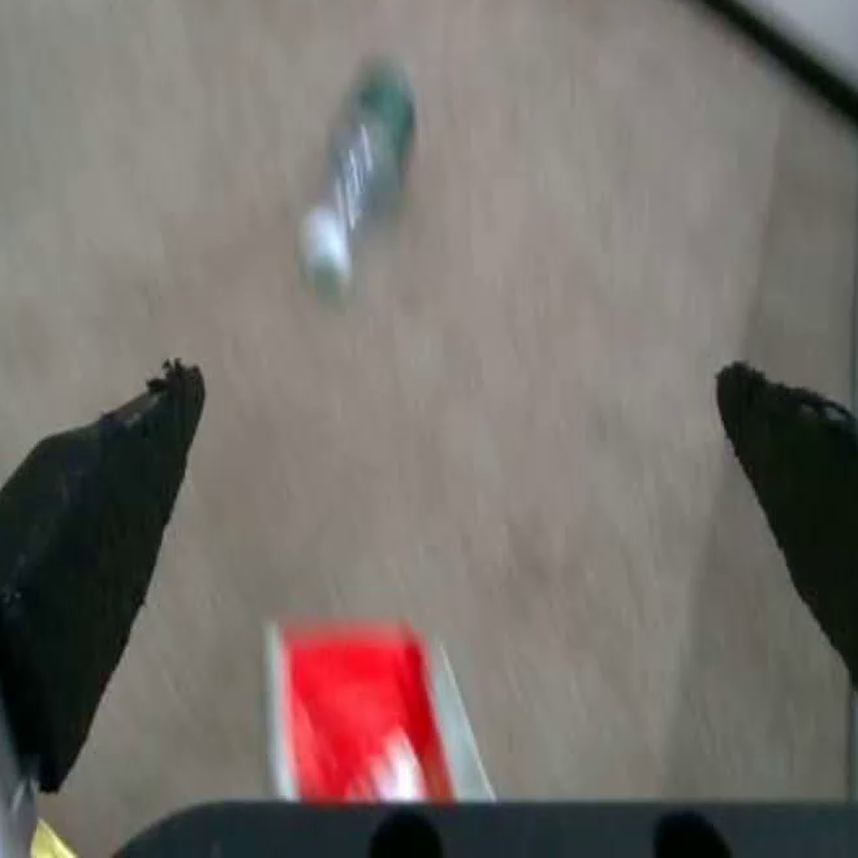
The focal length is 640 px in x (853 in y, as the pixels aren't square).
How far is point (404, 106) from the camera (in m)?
0.506
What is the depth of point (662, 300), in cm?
61.4
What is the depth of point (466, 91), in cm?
68.1
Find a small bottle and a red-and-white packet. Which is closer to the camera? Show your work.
Small bottle: at (370, 143), depth ≈ 47.8 cm
Red-and-white packet: at (370, 725), depth ≈ 28.9 cm
Compare the depths: 28.9 < 47.8
Closer to the camera: red-and-white packet
